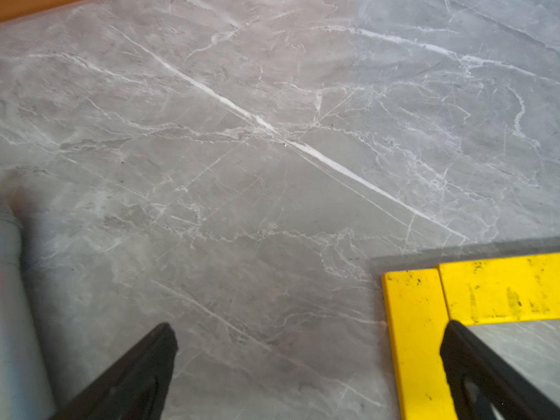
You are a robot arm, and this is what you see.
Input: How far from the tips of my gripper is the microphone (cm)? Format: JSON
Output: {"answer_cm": 16.8}
